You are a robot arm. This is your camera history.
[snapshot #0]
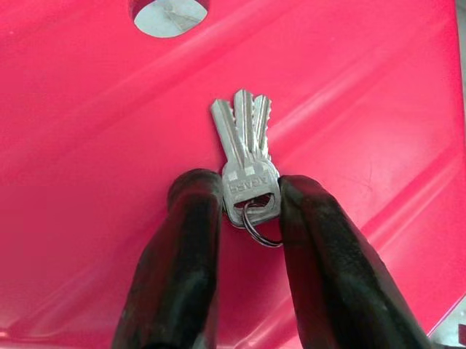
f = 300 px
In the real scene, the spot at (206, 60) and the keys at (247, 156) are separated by 44 millimeters, point to point.
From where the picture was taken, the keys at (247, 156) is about 101 millimeters away.
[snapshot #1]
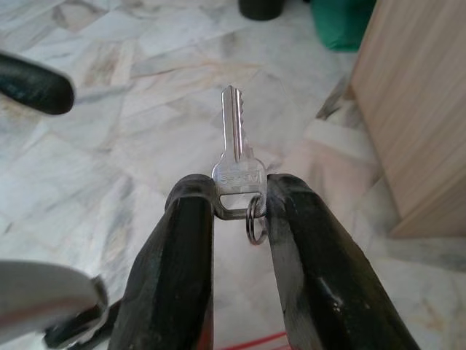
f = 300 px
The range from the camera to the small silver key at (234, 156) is 109 millimeters.
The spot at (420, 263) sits 811 millimeters from the camera.
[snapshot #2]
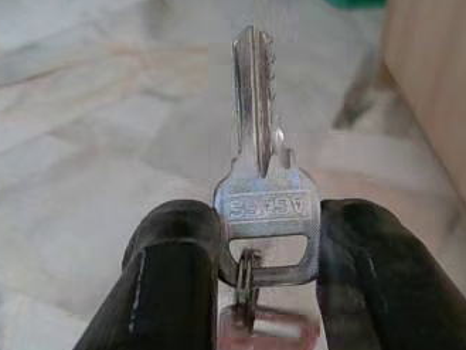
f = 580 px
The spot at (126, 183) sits 1077 millimeters from the camera.
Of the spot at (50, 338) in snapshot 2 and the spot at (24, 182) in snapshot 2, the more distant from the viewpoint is the spot at (24, 182) in snapshot 2.
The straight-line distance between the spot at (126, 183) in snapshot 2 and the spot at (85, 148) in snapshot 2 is 136 millimeters.
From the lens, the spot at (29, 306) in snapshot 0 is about 88 millimeters away.
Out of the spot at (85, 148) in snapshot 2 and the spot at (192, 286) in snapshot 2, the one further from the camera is the spot at (85, 148) in snapshot 2.
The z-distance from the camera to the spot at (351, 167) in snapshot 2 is 1070 millimeters.
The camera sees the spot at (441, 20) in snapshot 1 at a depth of 582 millimeters.
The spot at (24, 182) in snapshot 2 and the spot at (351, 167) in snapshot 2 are 624 millimeters apart.
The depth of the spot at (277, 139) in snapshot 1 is 1024 millimeters.
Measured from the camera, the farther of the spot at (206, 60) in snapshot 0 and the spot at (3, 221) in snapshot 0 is the spot at (206, 60) in snapshot 0.
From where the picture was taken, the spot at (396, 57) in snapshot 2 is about 1081 millimeters away.
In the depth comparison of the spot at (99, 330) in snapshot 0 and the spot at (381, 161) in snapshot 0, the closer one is the spot at (99, 330) in snapshot 0.
